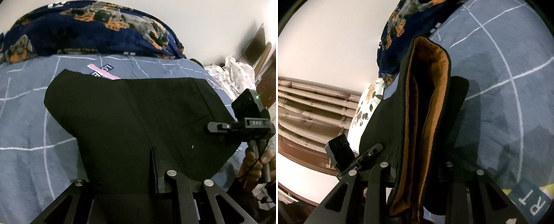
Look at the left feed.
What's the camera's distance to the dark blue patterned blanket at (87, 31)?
0.272 m
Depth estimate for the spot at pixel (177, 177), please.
0.072 m
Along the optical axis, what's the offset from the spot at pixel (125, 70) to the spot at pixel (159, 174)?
-0.251 m
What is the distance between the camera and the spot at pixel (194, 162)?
0.139 m
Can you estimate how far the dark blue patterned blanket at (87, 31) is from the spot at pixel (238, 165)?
0.597 m
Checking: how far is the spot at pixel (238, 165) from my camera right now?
0.249 m
